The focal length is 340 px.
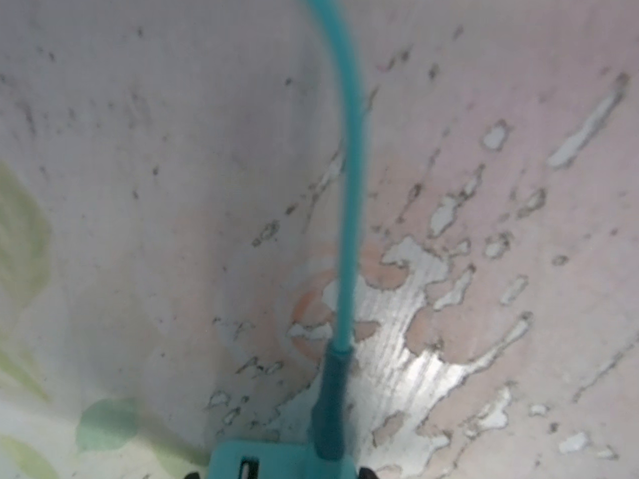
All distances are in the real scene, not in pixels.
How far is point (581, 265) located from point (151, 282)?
0.093m

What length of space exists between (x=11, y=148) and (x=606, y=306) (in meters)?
0.129

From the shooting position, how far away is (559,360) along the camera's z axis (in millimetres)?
84

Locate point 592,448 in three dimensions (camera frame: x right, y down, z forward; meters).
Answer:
(0.072, 0.052, 0.093)

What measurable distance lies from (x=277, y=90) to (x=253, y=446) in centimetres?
8.1

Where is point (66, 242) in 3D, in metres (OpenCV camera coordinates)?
(-0.057, 0.001, 0.069)

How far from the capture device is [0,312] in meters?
0.073

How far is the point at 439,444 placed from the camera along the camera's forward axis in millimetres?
91

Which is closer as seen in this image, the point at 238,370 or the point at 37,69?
the point at 37,69

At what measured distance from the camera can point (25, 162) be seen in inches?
2.52

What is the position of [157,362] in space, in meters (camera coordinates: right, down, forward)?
(-0.042, 0.029, 0.079)

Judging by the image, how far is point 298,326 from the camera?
0.256 ft

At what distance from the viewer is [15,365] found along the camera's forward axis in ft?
0.252

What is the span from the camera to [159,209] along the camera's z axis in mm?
68

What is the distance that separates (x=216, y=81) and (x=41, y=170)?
0.040 m

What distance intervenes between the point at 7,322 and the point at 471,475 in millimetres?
131

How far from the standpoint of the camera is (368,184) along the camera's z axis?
70mm

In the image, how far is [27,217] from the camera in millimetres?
67

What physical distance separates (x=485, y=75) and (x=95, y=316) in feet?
0.307
